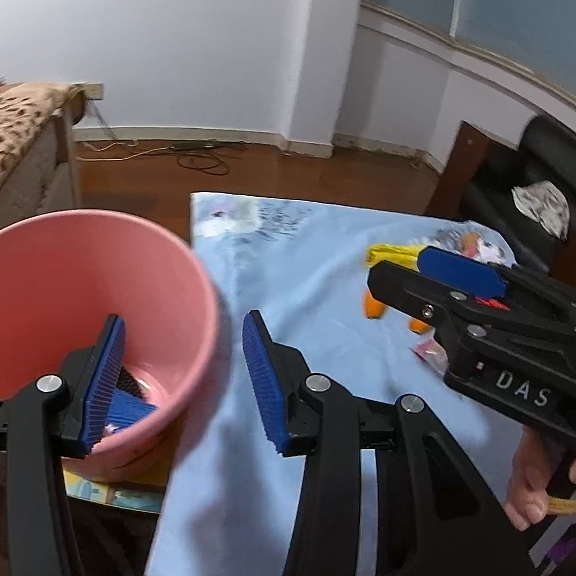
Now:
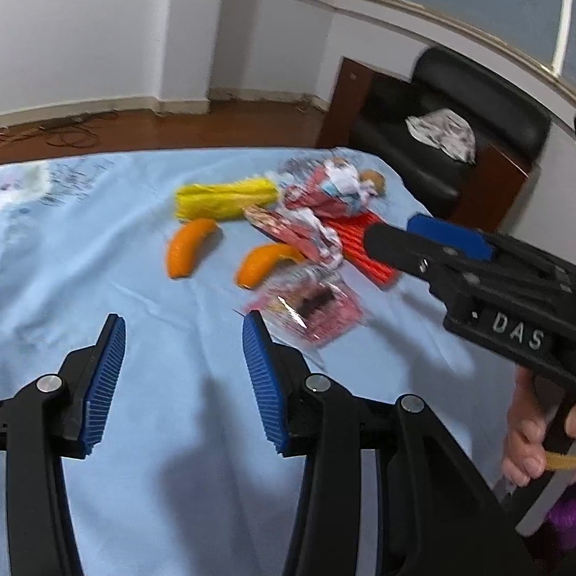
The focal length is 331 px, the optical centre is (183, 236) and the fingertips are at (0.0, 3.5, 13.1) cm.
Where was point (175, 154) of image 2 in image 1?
[357, 211]
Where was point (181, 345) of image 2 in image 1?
[378, 370]
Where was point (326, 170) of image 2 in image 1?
[477, 246]
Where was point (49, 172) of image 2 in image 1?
[258, 209]
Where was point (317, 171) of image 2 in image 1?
[467, 245]
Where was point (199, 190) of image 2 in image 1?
[388, 249]
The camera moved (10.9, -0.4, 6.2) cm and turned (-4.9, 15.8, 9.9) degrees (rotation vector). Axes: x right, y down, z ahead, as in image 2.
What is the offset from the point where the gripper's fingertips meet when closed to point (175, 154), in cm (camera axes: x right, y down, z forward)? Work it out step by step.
Same point in image 1: (357, 211)
Lens distortion: too large to triangulate
Estimated depth ~ 35.8 cm
Right of the camera = (x - centre x) * depth / focal length = (175 - 183) * 35.8 / 331 = -0.9 cm
Down from the camera = (y - centre y) * depth / focal length = (154 - 236) * 35.8 / 331 = -8.9 cm
From the fingertips = (right, down, depth) - fingertips = (-0.9, -8.9, 35.8) - (0.0, 3.5, 13.1) = (-0.9, -12.4, 22.7) cm
If I closed now, would that point be between the fingertips? no
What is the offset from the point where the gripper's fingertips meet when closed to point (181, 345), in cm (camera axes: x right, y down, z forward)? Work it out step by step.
Same point in image 1: (378, 370)
Lens distortion: too large to triangulate
Estimated depth ~ 20.5 cm
Right of the camera ~ -0.1 cm
Down from the camera ~ 7.0 cm
From the fingertips = (right, down, depth) - fingertips = (-0.1, 7.0, 20.5) - (0.0, 3.5, 13.1) = (-0.1, 3.5, 7.4) cm
If I closed now, would that point be between the fingertips? no
